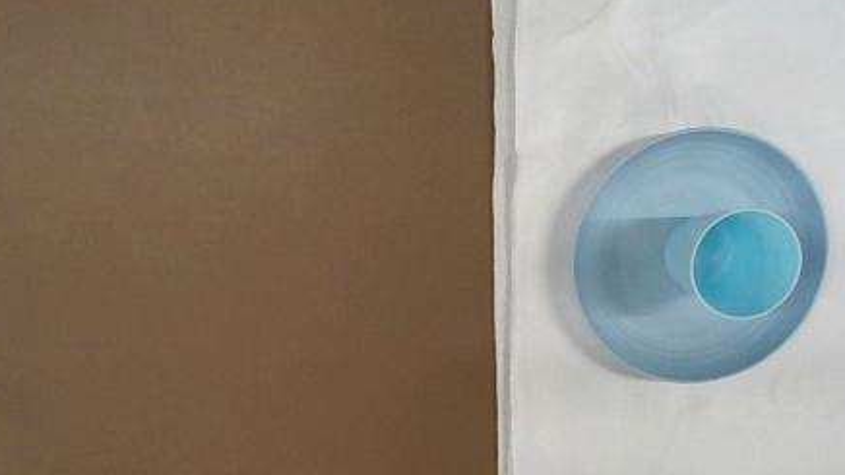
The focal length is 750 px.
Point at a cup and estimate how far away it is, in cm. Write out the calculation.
Location: (735, 258)
Edge pixels: (733, 212), (733, 316)
Size in pixels = 316 - 212 = 104 px
Physical size ≈ 7.5 cm
Distance from the camera = focal length × physical size / size in pixels = 750 × 7.5 / 104 = 54.1 cm
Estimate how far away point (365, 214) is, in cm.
60.1
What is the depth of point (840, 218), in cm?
59.3
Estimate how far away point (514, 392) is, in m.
0.63
